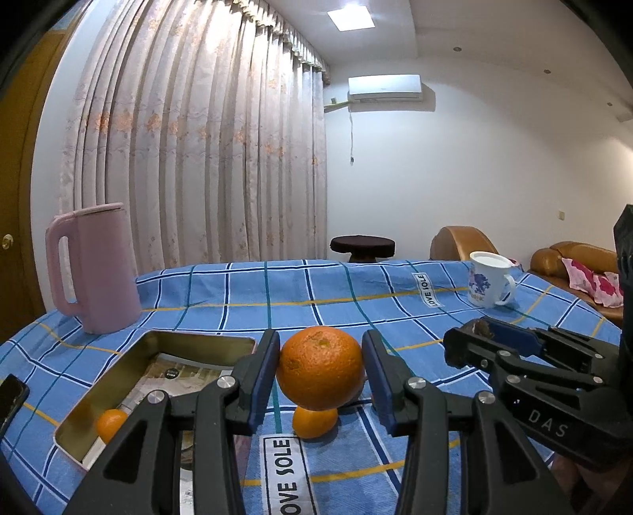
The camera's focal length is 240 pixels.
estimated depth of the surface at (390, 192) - 247 cm
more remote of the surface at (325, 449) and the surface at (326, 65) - the surface at (326, 65)
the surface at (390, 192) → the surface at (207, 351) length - 258 cm
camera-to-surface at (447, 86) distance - 181 cm
